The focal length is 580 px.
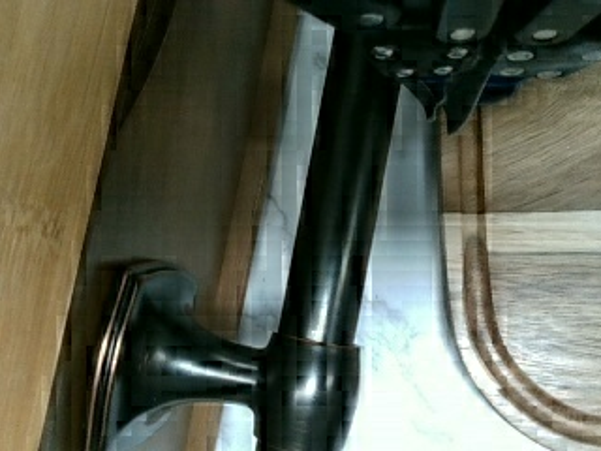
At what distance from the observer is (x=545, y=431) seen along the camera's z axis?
0.20 m

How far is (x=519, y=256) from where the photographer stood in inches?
8.16

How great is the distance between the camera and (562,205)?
20.6 centimetres

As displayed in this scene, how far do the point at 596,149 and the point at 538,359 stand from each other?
78mm

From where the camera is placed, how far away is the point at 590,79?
0.678 feet

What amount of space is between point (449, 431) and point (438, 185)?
0.09 meters

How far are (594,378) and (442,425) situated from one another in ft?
0.18

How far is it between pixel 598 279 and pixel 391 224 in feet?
0.25

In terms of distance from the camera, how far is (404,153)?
0.22 m

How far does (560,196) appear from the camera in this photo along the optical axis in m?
0.21

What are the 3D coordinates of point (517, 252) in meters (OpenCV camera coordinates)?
(0.079, 0.010, 0.207)

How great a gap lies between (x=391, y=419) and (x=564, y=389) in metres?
0.06

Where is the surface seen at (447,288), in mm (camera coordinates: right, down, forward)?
(55, 23, 213)

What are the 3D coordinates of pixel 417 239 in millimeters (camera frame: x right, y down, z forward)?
(45, 5, 219)

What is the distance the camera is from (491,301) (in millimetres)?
208

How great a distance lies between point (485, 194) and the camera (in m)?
0.21

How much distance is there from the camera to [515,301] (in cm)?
20.6

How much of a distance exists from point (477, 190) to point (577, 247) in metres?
0.04
